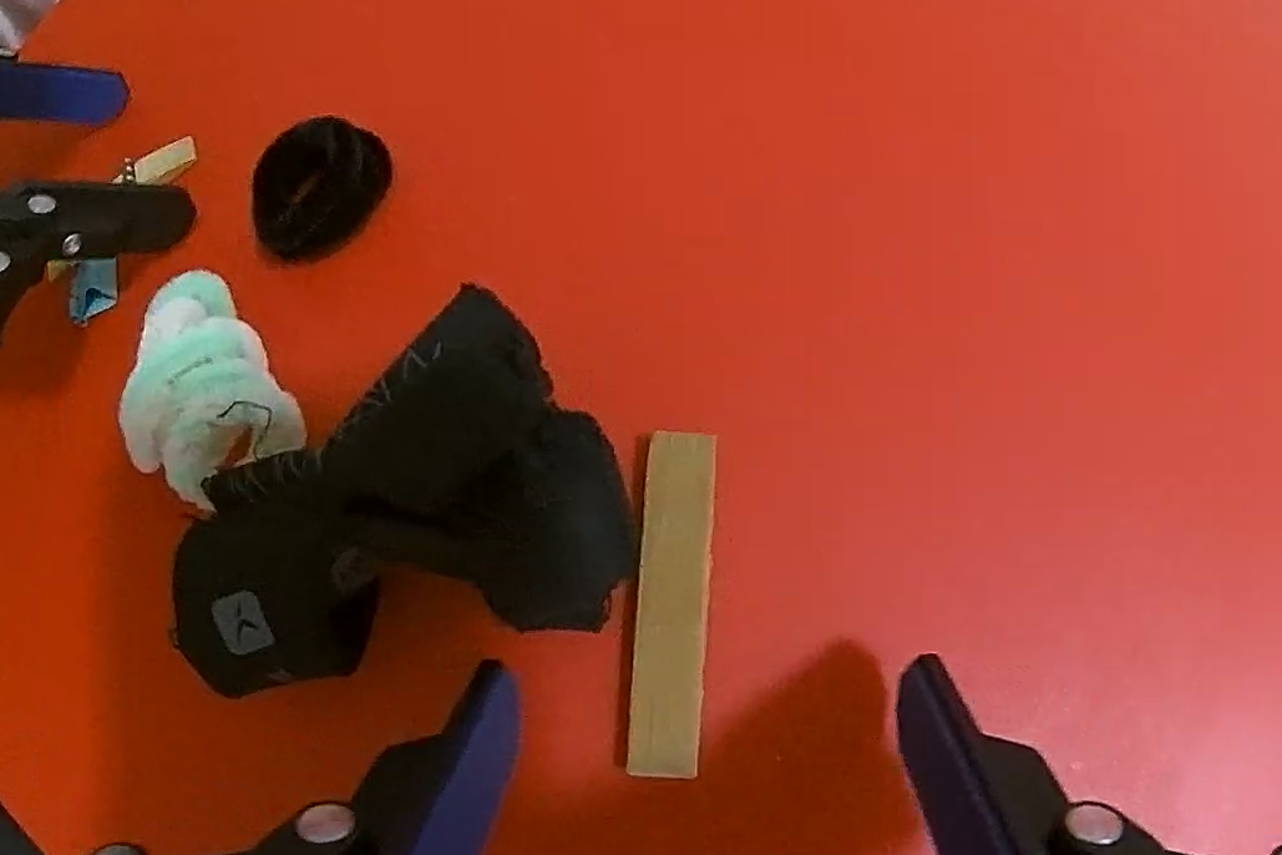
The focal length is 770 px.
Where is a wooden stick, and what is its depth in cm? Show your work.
Position in the image: (673, 597)
Edges: (662, 777), (681, 433)
Size in the image = √((681 − 662)² + (777 − 433)²) = 345 px
Actual size ≈ 6.2 cm
Distance = focal length × actual size / size in the image = 770 × 6.2 / 345 = 13.8 cm
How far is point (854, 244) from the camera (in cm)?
15.3
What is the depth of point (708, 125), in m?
0.161
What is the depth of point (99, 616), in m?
0.136
